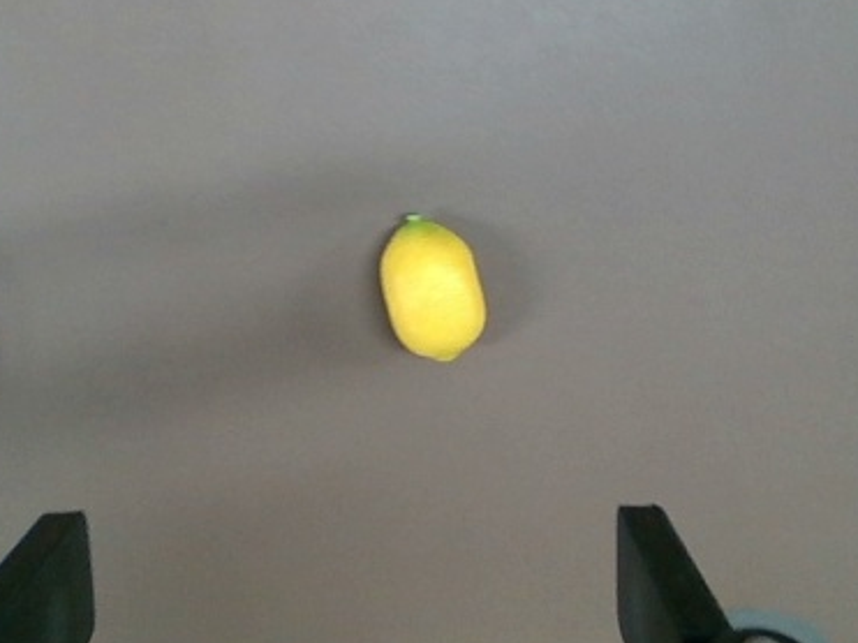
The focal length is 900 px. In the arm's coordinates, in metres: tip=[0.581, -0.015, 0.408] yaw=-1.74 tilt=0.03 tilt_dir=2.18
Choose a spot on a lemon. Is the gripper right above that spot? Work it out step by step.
Lemon: at (426, 267)
Where the gripper would land: (408, 197)
Gap right in the picture ≈ 0.012 m
Gap up in the picture ≈ -0.035 m
Picture right, in the arm's axes = (cos(yaw), sin(yaw)) = (cos(-1.74), sin(-1.74)) = (-0.168, -0.986)
Picture up, in the arm's axes = (-sin(yaw), cos(yaw)) = (0.986, -0.168)
Move = gap right · picture right + gap up · picture up = 0.012 · (-0.168, -0.986) + (-0.035) · (0.986, -0.168) = (-0.037, -0.006) m
Goal = tip + move = (0.581, -0.015) + (-0.037, -0.006) = (0.544, -0.021) m
Distance to move = √((-0.037)² + (-0.006)²) = 0.037 m
Lined up (within 0.02 m)? 0.037 ≥ 0.02, so no
